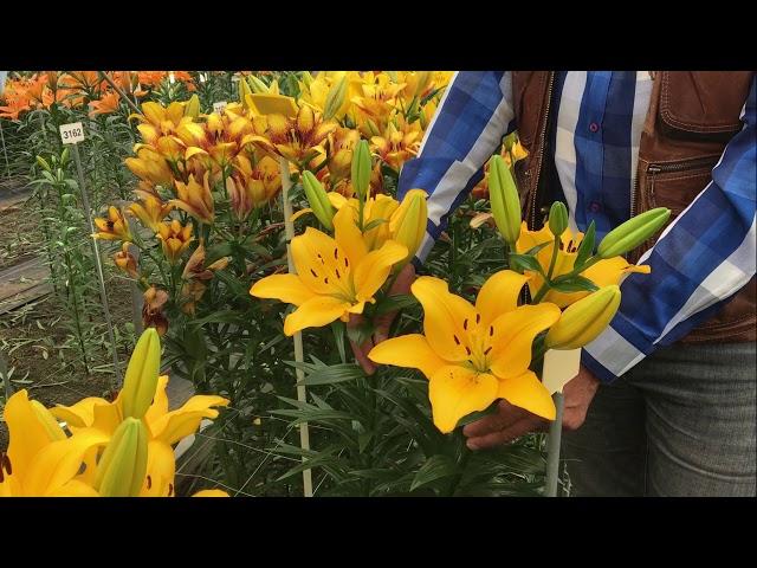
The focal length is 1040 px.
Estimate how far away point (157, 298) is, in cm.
147.5
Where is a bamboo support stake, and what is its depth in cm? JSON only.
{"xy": [298, 335], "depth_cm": 120.1}
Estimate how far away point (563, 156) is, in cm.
122.2
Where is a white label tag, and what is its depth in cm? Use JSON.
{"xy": [560, 368], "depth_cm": 90.6}
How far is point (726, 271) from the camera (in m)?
1.053
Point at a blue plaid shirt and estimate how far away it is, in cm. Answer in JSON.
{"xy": [605, 199], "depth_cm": 119.0}
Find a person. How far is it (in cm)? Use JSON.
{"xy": [662, 316], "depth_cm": 107.3}
